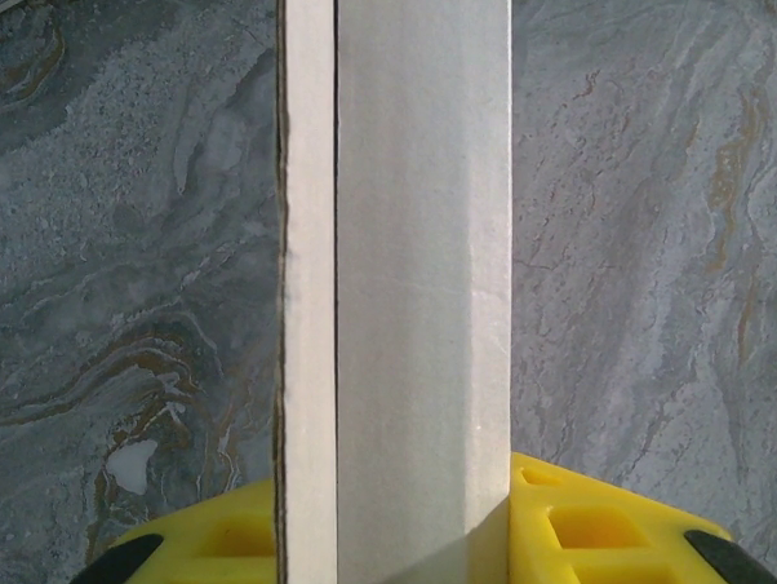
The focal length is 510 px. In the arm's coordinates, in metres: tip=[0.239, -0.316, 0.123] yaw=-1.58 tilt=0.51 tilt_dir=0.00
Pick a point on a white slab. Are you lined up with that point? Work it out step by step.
White slab: at (306, 394)
Where the gripper would land: (418, 483)
Offset right in the image ≈ -0.011 m
Offset up in the image ≈ 0.021 m
Image right, in the arm's axes = (cos(yaw), sin(yaw)) = (cos(-1.58), sin(-1.58)) = (-0.009, -1.000)
Image up, in the arm's axes = (-sin(yaw), cos(yaw)) = (1.000, -0.009)
Move = offset right × image right + offset up × image up = -0.011 × (-0.009, -1.000) + 0.021 × (1.000, -0.009) = (0.021, 0.011) m
Target = tip + move = (0.239, -0.316) + (0.021, 0.011) = (0.260, -0.305) m
Distance to move = √(0.021² + 0.011²) = 0.024 m
Lined up (within 0.02 m)? 0.024 ≥ 0.02, so no
